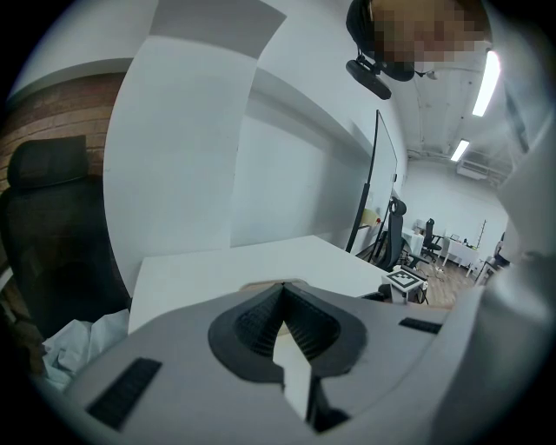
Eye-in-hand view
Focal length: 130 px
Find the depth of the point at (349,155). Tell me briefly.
It's about 105.1 centimetres away.
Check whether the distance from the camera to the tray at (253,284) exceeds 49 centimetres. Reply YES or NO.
NO
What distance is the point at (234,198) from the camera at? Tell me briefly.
About 60.5 centimetres.
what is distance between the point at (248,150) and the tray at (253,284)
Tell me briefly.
56.5 centimetres
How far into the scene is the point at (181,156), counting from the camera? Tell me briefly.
That's 29.2 centimetres.
